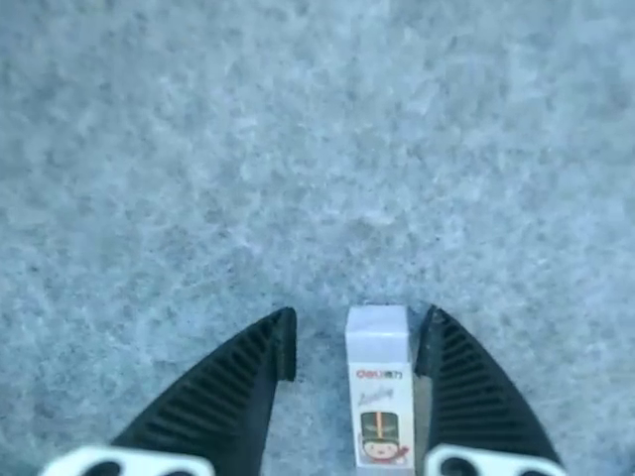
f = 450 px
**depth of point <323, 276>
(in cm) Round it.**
Close to 12 centimeters.

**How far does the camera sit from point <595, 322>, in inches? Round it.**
About 5 inches from the camera.

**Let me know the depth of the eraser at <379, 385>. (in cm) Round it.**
Close to 11 centimeters.

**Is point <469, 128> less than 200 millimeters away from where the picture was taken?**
yes

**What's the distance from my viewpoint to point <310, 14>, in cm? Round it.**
About 10 centimeters from the camera.

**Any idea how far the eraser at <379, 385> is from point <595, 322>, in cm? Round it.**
Roughly 6 centimeters.

